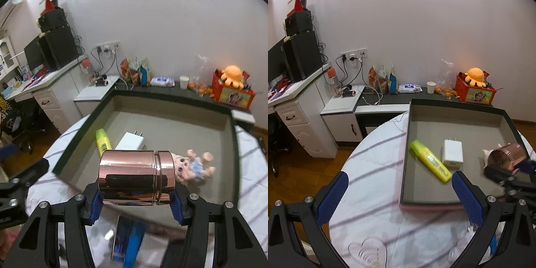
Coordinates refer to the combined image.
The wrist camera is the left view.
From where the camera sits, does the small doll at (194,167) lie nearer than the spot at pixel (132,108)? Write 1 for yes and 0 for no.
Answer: 1
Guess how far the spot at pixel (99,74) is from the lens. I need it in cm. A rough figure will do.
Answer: Approximately 116cm.
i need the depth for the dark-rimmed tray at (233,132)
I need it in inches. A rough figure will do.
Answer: Approximately 7in.
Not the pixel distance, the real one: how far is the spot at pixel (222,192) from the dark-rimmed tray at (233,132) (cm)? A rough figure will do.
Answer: Approximately 11cm.
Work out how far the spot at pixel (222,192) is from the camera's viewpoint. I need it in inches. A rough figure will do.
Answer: Approximately 6in.
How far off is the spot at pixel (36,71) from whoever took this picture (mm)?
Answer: Approximately 1197mm.
